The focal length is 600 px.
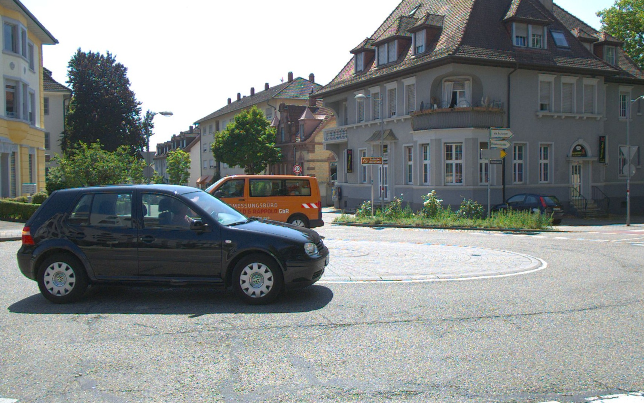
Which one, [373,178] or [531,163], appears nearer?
[531,163]

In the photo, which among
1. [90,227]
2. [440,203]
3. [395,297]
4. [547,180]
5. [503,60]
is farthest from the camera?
[547,180]

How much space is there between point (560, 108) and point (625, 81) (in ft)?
25.7

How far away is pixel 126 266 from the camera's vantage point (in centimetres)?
755

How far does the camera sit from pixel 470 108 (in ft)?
104

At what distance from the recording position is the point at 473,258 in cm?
1306

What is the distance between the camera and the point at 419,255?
13.8 meters

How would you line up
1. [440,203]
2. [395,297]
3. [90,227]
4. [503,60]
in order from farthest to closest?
[503,60] > [440,203] > [90,227] > [395,297]

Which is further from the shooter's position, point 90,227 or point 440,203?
point 440,203

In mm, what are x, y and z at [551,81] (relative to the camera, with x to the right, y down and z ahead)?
(13471, -6703, 35243)

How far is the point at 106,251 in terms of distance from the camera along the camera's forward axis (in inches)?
299

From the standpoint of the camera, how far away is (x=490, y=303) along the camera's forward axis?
7.64 metres

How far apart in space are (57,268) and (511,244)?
1305 cm

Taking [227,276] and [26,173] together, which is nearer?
[227,276]

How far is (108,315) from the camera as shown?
23.0 feet

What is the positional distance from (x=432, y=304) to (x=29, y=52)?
1564 inches

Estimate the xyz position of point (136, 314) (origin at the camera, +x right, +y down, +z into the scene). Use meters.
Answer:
(-2.18, 1.27, 7.16)

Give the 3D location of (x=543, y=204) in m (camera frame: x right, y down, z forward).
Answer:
(10.56, 0.14, 28.80)

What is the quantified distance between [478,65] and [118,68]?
117ft

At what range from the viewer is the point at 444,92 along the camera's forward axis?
112 feet

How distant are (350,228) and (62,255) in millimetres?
17993

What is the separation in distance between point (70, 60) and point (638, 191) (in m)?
47.3

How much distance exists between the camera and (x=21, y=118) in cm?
3476
